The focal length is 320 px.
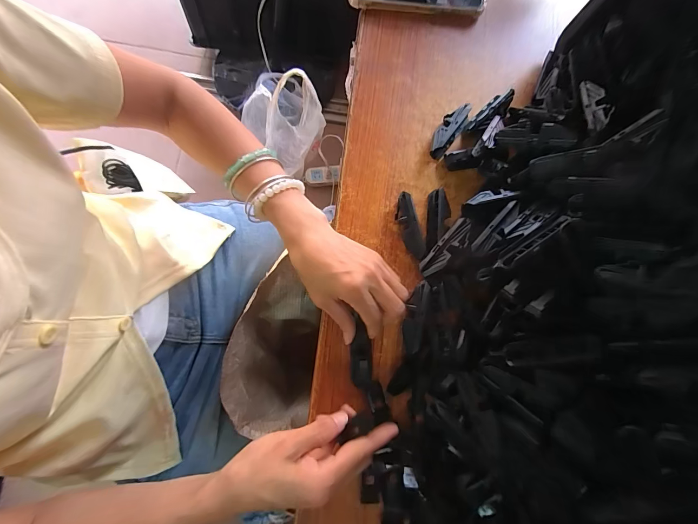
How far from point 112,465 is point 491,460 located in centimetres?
40.0

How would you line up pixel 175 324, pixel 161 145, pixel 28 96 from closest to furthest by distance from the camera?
pixel 28 96, pixel 175 324, pixel 161 145

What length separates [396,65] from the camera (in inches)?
15.43

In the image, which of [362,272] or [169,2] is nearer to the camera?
[362,272]

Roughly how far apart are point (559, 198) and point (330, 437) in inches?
11.79

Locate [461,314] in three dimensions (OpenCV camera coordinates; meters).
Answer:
(0.115, 0.054, 0.326)

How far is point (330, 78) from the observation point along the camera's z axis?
103.3 cm

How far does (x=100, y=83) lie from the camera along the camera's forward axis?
0.235 m

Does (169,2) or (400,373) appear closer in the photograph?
(400,373)

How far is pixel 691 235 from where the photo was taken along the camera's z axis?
257 millimetres

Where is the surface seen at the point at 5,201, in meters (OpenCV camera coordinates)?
(-0.189, -0.034, 0.175)

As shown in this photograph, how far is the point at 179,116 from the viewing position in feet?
0.982

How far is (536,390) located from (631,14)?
0.379 m

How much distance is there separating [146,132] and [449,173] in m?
0.858

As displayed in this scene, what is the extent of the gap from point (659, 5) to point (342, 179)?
339mm

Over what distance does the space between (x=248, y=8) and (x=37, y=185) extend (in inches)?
36.45

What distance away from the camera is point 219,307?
16.48 inches

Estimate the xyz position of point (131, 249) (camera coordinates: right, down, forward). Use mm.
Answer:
(-224, -13, 327)

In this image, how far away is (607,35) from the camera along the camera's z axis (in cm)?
33.8

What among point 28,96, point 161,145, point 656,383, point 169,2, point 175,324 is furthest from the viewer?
point 169,2

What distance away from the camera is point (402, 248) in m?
0.347

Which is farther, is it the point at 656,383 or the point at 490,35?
the point at 490,35

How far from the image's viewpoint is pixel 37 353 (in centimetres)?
19.7
